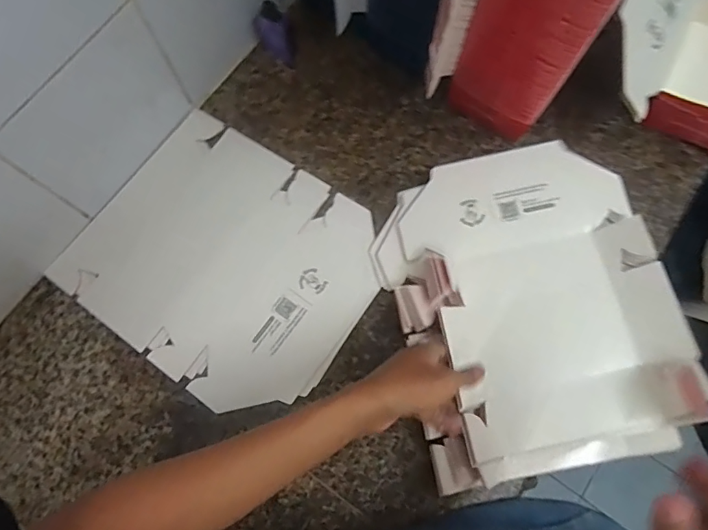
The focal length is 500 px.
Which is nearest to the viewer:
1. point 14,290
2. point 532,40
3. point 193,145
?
point 532,40

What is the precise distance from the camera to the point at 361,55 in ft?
2.334

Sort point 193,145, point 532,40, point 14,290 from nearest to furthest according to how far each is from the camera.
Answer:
point 532,40, point 14,290, point 193,145

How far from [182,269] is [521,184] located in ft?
1.432

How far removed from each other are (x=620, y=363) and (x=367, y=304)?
0.295 m

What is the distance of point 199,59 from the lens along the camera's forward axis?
2.105 feet

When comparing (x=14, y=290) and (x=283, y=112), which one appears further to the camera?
(x=283, y=112)

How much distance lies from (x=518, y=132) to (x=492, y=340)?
10.67 inches

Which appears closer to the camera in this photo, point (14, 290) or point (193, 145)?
point (14, 290)

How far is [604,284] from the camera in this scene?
1.953ft

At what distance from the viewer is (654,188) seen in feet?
2.146

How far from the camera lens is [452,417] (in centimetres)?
54.5

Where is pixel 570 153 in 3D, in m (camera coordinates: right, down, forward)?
(0.269, -0.138, 0.626)

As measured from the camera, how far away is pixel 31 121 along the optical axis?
0.486 metres

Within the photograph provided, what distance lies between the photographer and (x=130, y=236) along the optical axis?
64.4 centimetres

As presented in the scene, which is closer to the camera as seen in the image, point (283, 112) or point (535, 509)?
point (535, 509)

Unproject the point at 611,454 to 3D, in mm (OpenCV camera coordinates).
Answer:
(287, 211, 564)

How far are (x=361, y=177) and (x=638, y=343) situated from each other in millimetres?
383

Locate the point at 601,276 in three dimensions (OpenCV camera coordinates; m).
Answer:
(0.293, 0.014, 0.598)

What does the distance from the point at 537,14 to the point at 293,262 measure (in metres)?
0.379

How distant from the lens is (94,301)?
61.6 centimetres

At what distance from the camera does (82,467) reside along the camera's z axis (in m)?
0.572

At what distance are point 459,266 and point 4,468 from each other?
57.5 cm
